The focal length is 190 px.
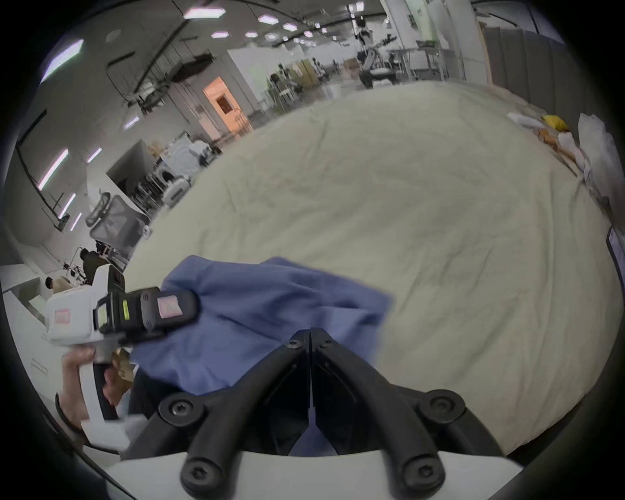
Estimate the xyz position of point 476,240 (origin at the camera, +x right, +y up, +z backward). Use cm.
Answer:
(16.4, 1.0, -13.8)

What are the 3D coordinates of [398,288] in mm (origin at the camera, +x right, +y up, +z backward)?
(77, -34, -152)

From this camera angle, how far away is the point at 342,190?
25.6 centimetres

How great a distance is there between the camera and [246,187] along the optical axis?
40.1cm

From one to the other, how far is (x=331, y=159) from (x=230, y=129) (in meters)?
7.650

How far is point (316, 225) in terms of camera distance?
236 mm

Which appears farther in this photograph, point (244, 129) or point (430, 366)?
point (244, 129)

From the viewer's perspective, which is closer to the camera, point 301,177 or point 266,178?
point 301,177

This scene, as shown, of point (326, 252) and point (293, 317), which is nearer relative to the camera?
point (293, 317)

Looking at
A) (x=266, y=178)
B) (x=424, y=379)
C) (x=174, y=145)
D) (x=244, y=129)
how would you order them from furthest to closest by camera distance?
(x=244, y=129), (x=174, y=145), (x=266, y=178), (x=424, y=379)

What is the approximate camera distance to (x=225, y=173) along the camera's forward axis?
1.877 ft

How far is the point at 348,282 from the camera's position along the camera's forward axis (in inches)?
6.60

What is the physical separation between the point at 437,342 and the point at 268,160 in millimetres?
508

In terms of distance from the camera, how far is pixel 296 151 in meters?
0.412

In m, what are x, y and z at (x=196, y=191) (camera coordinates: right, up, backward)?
(-0.480, 0.241, -0.643)

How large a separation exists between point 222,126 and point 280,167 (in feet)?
25.118

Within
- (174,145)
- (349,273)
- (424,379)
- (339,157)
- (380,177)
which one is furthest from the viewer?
(174,145)

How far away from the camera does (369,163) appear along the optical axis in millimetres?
269

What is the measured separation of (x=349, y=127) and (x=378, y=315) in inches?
17.06

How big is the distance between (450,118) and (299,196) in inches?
15.43

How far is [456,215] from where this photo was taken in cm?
16.1

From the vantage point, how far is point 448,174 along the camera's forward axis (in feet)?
0.635

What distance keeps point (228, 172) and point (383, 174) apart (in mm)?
535
